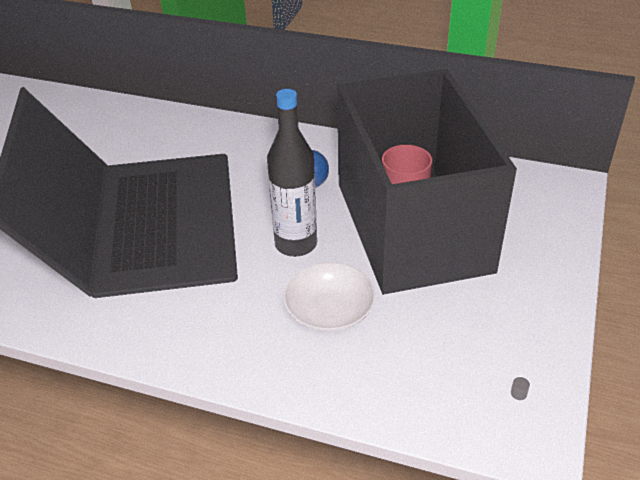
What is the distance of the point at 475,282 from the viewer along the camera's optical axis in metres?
1.252

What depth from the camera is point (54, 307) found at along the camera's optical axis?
1.234 metres

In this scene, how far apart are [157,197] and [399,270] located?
498 mm

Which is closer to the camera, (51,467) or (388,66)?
(388,66)

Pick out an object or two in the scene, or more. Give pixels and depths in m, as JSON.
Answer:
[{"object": "bottle", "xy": [292, 182], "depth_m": 1.198}, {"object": "cap", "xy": [520, 388], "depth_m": 1.064}]

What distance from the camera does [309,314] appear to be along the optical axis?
120.3cm

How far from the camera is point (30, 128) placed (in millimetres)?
1314

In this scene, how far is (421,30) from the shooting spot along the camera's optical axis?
320.9 centimetres

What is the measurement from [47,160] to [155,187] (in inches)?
8.19

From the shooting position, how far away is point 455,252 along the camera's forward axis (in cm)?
120.8

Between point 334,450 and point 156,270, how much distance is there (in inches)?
27.48

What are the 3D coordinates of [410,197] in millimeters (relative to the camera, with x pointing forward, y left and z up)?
(1107, -133, 62)

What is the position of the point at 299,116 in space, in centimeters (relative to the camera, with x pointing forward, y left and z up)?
(170.9, 4.6, 27.9)

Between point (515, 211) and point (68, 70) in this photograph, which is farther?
point (68, 70)

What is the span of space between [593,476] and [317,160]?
94.1cm

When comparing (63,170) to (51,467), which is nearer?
(63,170)

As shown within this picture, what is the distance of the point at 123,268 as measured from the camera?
4.196 feet

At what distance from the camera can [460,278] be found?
1.252 m
